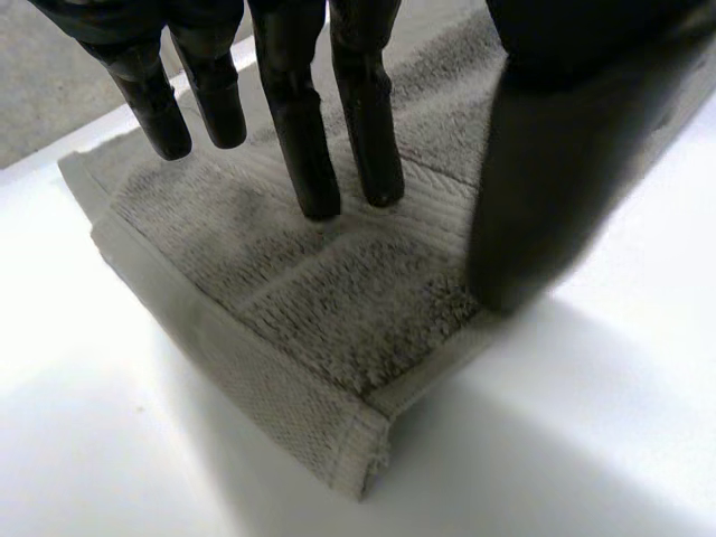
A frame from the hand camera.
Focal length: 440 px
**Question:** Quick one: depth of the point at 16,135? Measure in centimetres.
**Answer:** 55.7 cm.

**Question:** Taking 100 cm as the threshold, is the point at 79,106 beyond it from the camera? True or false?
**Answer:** False.

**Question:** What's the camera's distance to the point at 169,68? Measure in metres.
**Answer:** 0.638 m.

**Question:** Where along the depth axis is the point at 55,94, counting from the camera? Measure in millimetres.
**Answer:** 567 mm.

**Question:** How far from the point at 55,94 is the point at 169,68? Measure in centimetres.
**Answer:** 15.3 cm.

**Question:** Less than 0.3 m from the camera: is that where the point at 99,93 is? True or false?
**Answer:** False.

